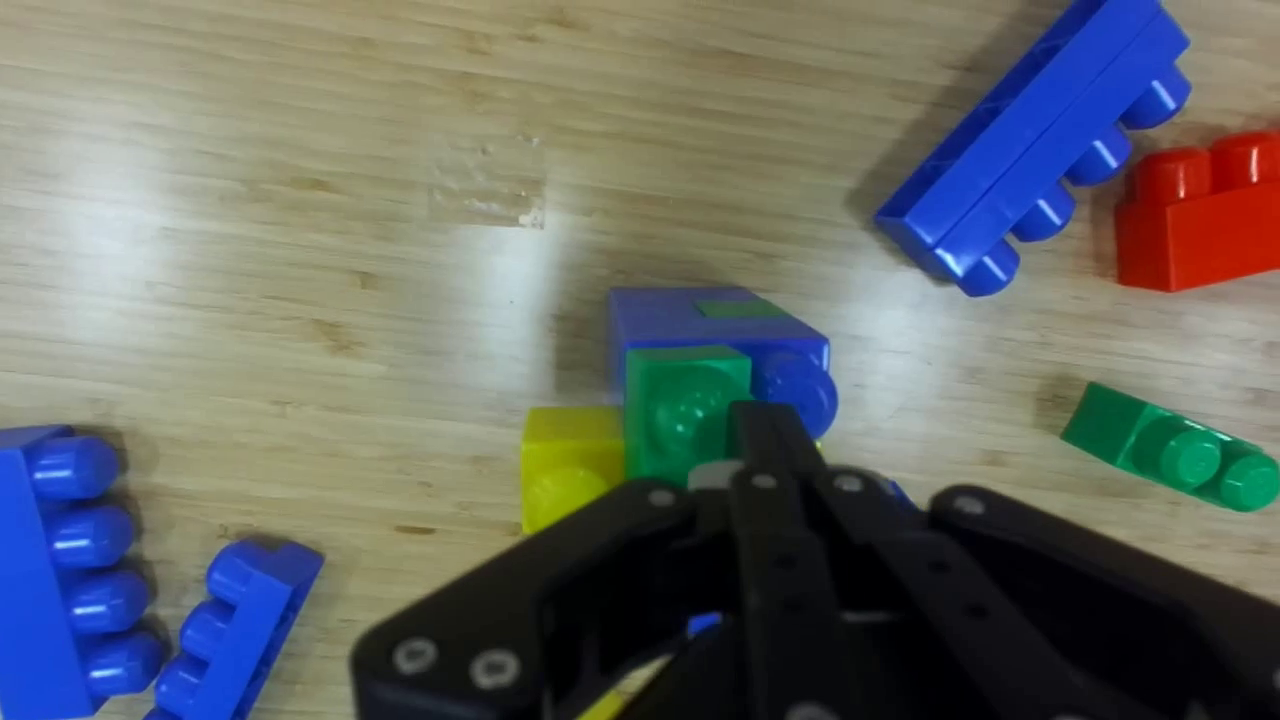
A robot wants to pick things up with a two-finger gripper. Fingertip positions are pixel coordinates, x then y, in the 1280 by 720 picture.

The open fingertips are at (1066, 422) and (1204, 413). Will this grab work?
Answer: Yes

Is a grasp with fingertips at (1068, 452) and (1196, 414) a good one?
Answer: Yes

